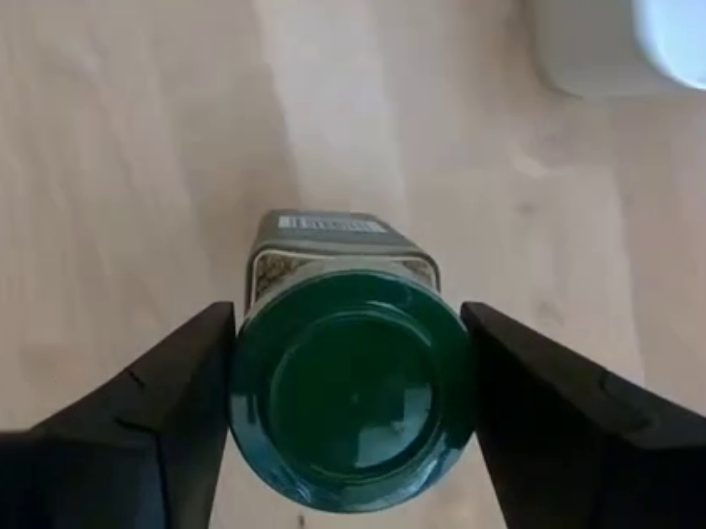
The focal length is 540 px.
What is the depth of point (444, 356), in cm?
9.1
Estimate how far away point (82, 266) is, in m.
0.24
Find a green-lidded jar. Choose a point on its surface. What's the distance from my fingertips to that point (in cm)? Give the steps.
Where the fingertips would meet: at (353, 321), depth ≈ 10.9 cm
Green-lidded jar: at (351, 387), depth ≈ 8.9 cm
Ahead = object depth - fingertip depth = 8.9 - 10.9 = -2.0 cm
Right of the fingertips ≈ -0.2 cm
Down from the fingertips ≈ 0.8 cm
Straight-line distance = √(ahead² + right² + down²) = √((-2.0)² + (-0.2)² + 0.8²) = 2.2 cm
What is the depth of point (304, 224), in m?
0.14
